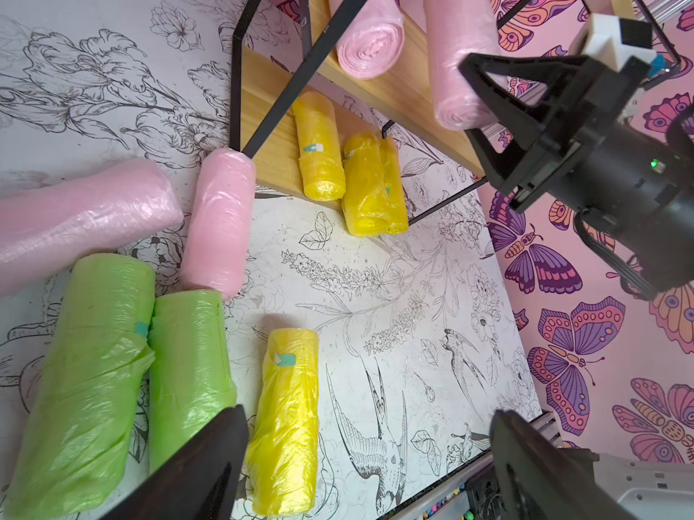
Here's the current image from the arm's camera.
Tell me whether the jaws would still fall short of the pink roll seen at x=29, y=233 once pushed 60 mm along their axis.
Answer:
yes
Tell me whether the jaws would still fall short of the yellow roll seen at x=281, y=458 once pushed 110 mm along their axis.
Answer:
no
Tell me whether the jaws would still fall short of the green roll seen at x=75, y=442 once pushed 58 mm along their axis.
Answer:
no
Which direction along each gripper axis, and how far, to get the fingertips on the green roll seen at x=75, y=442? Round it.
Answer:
The hand-frame displacement from the fingertips to the green roll seen at x=75, y=442 is 16 cm to the left, 7 cm down and 4 cm forward.
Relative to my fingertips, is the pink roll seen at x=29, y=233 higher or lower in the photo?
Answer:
In the photo, the pink roll seen at x=29, y=233 appears higher than the fingertips.
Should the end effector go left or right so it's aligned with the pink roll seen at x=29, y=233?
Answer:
Looks like left.
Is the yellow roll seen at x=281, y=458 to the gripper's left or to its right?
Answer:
Should be left.
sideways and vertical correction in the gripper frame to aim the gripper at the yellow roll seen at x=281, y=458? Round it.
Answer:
You'd move 7 cm to the left and 16 cm down.
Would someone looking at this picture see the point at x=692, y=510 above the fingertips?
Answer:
No.
